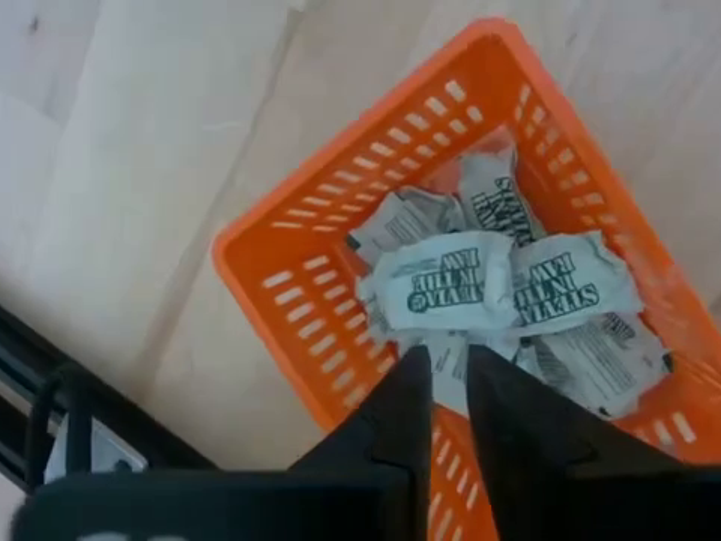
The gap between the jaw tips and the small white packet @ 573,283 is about 68 mm.
